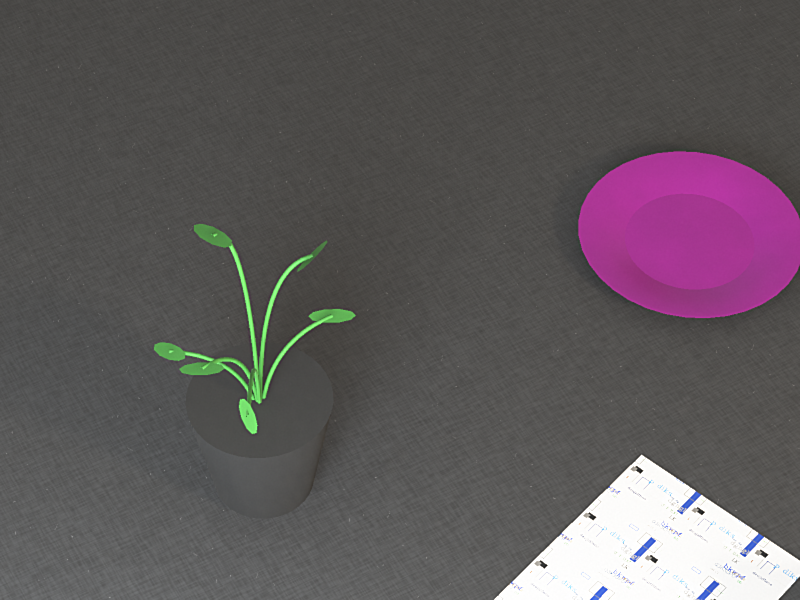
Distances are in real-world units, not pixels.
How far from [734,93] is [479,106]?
1.004 ft

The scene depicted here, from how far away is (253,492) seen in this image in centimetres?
230.7

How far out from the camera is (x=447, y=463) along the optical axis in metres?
2.404

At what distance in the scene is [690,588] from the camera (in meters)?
2.305

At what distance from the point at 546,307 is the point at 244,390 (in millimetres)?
409

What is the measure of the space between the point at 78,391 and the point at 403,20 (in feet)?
2.227

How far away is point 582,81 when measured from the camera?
9.114 ft

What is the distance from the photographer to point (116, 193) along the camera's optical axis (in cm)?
265.1

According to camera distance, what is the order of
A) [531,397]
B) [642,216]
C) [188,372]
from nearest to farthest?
[188,372] → [531,397] → [642,216]

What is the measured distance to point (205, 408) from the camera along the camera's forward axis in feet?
7.486

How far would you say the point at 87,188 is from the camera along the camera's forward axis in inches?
104.55

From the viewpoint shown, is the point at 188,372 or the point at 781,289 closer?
the point at 188,372

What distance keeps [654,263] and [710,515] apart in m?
0.342

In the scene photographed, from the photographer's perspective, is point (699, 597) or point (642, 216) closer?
point (699, 597)

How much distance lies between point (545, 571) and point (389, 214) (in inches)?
20.10

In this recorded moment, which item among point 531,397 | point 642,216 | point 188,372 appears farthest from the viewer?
point 642,216

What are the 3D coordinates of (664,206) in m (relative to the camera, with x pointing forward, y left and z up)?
(2.640, -0.301, 0.107)

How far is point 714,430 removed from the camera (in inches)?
95.88

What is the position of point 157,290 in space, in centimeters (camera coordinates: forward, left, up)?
(255.6, 26.7, 1.0)

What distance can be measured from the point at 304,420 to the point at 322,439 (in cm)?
3.4

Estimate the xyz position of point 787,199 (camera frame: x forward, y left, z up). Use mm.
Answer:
(2629, -440, 114)

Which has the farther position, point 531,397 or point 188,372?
point 531,397

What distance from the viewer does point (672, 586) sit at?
230.7cm
